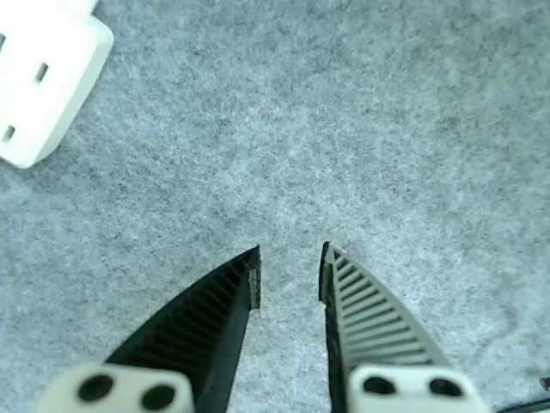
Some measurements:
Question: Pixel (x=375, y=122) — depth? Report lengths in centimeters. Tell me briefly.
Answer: Measured from the camera, pixel (x=375, y=122) is 13.1 centimeters away.

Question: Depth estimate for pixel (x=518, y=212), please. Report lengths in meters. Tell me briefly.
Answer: Pixel (x=518, y=212) has a depth from the camera of 0.145 meters.

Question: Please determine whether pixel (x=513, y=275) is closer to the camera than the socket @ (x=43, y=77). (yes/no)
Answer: No

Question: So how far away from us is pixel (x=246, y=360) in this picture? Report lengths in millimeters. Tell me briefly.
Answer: Pixel (x=246, y=360) is at a depth of 173 millimeters.

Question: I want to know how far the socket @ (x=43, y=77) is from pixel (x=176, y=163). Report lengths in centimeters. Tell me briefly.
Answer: The distance of the socket @ (x=43, y=77) from pixel (x=176, y=163) is about 4.6 centimeters.

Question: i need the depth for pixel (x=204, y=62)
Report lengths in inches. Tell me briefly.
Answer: Measured from the camera, pixel (x=204, y=62) is 4.9 inches away.

